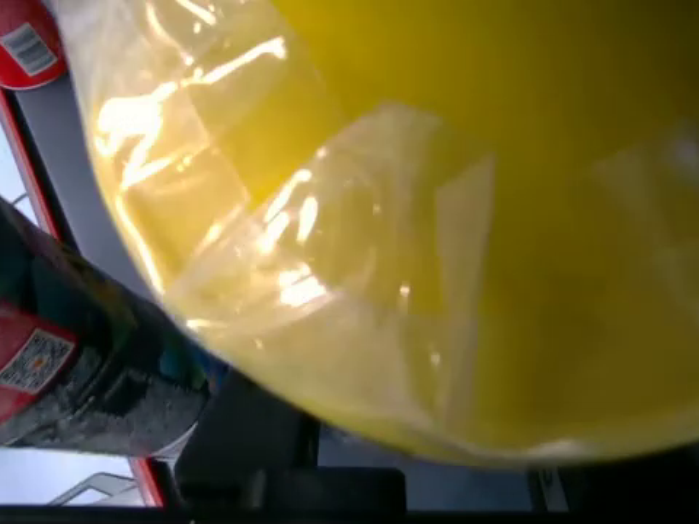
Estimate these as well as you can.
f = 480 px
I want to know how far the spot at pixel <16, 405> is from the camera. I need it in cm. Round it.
12 centimetres from the camera.

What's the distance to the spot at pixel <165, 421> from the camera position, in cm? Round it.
Roughly 19 centimetres from the viewpoint.

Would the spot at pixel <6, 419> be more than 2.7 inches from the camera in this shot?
yes

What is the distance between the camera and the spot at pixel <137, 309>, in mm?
It's 170 millimetres away.

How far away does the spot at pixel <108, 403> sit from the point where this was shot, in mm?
The depth is 153 millimetres.

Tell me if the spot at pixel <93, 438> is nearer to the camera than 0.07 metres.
no

